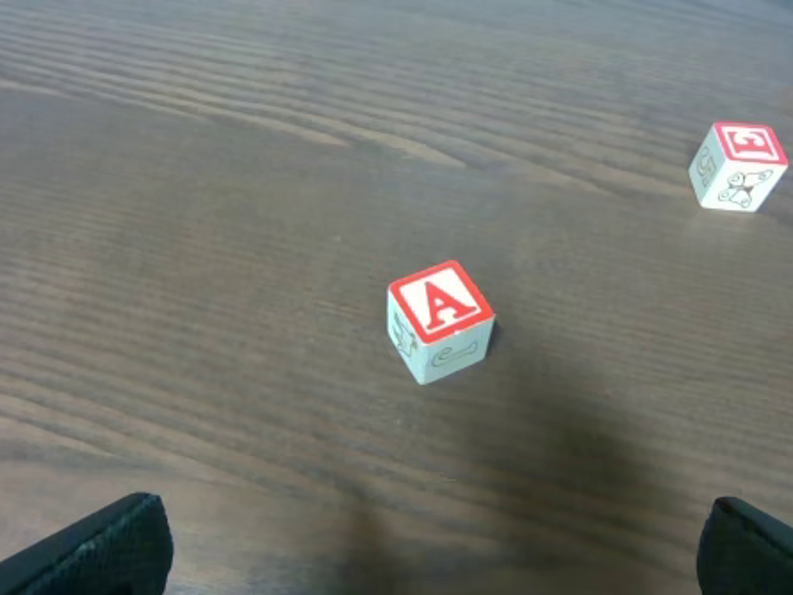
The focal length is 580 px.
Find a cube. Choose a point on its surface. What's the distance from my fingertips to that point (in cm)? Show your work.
Where the fingertips would meet: pixel (423, 526), depth ≈ 9.5 cm
Cube: pixel (439, 323), depth ≈ 20.4 cm
Forward = object depth − fingertip depth = 20.4 − 9.5 = 10.9 cm
Right of the fingertips ≈ 0.4 cm
Down from the fingertips ≈ -3.3 cm
Straight-line distance = √(forward² + right² + down²) = √(10.9² + 0.4² + (-3.3)²) = 11.4 cm
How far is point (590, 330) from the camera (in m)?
0.244
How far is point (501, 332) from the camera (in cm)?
24.1
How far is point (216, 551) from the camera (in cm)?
18.7
